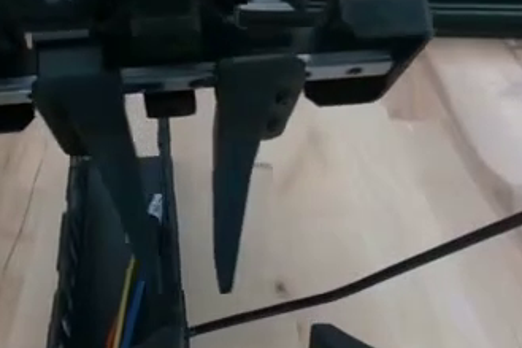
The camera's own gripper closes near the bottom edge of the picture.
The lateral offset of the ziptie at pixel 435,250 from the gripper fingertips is one hundred fifteen millimetres right.
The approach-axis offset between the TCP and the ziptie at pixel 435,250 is one hundred sixty-two millimetres.
